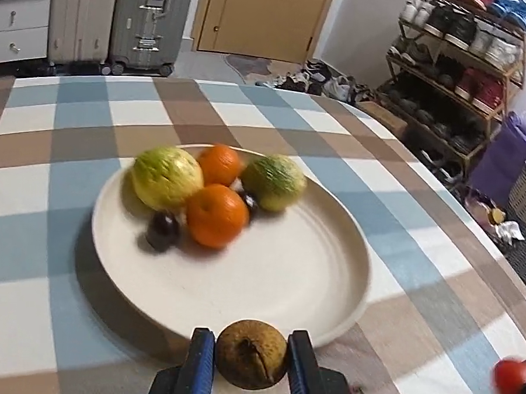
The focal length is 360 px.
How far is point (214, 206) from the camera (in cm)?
23.1
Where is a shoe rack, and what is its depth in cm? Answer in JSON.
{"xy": [466, 58], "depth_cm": 128.4}
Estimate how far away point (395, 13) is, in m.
1.735
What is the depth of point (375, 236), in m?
0.327
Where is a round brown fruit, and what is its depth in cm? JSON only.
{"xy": [251, 363], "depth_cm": 11.6}
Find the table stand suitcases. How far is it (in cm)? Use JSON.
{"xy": [155, 4], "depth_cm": 130.8}
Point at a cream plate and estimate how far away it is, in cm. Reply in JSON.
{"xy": [260, 284], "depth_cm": 24.4}
